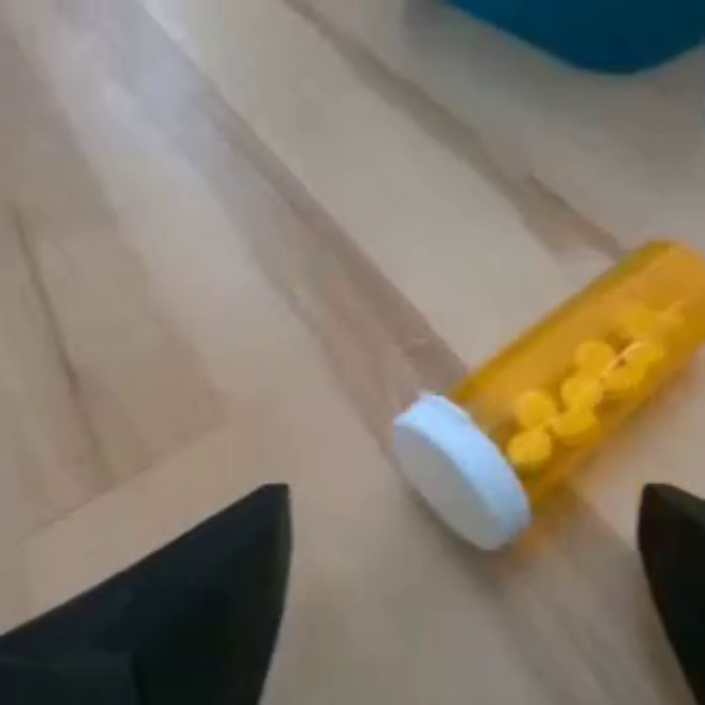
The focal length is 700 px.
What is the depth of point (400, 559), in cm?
12.3
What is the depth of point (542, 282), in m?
0.157
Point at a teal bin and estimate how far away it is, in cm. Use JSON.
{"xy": [615, 35], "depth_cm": 18.3}
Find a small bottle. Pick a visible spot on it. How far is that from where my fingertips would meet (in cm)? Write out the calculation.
Where the fingertips would meet: at (464, 507), depth ≈ 10.9 cm
Small bottle: at (491, 443), depth ≈ 10.6 cm
Forward = object depth - fingertip depth = 10.6 - 10.9 = -0.3 cm
Right of the fingertips ≈ 0.4 cm
Down from the fingertips ≈ -1.0 cm
Distance = √(forward² + right² + down²) = √((-0.3)² + 0.4² + (-1.0)²) = 1.1 cm
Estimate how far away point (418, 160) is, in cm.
19.0
